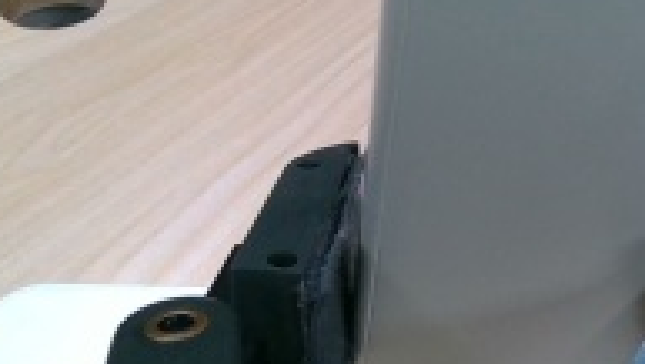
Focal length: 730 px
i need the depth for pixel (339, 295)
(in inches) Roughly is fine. 3in.
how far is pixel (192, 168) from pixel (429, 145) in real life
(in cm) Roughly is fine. 24cm.
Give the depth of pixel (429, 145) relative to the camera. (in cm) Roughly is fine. 8cm.
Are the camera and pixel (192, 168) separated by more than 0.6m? No.
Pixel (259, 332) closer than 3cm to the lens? No.
